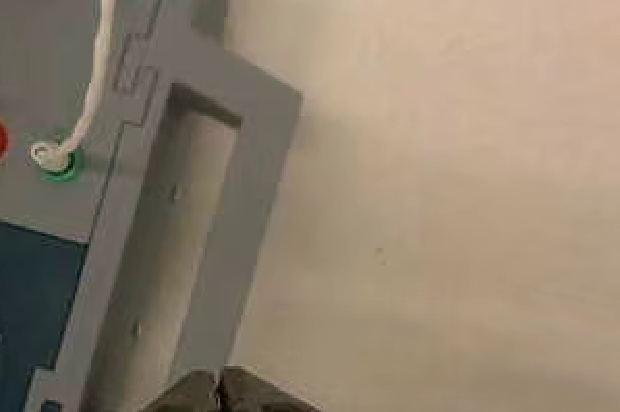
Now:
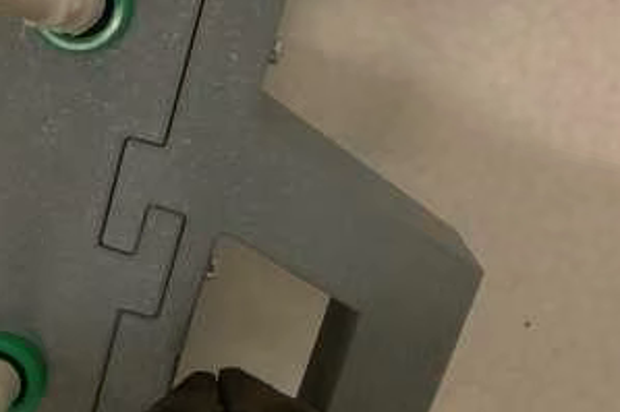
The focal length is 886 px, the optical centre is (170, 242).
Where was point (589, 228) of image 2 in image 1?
[414, 187]
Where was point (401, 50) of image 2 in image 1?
[292, 83]
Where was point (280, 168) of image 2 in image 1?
[204, 47]
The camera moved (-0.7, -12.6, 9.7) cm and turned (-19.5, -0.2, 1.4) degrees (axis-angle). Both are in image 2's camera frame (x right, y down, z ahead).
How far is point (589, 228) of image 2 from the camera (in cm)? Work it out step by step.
Same point in image 1: (414, 187)
Lens distortion: small
With the camera's turn undone = (414, 187) rotated by (19.5, 0.2, -1.4) degrees = (433, -142)
Disparity in y = -142 - 228 = -370 px
Pixels from centre = -142 - 242 = -384 px
Depth = (focal length * move down - pixels from centre * move ahead) / disparity = (886 * (-12.6) - (-384) * 9.7) / (-370) = (-11163.6 - (-3724.8)) / (-370) = -7438.8 / (-370) = 20.1 cm
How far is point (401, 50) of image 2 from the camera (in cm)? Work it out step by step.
Same point in image 1: (292, 83)
Lens distortion: small
With the camera's turn undone = (292, 83) rotated by (19.5, 0.2, -1.4) degrees = (303, -267)
Disparity in y = -267 - 50 = -317 px
Pixels from centre = -267 - 242 = -509 px
Depth = (focal length * move down - pixels from centre * move ahead) / disparity = (886 * (-12.6) - (-509) * 9.7) / (-317) = (-11163.6 - (-4937.3)) / (-317) = -6226.3 / (-317) = 19.6 cm
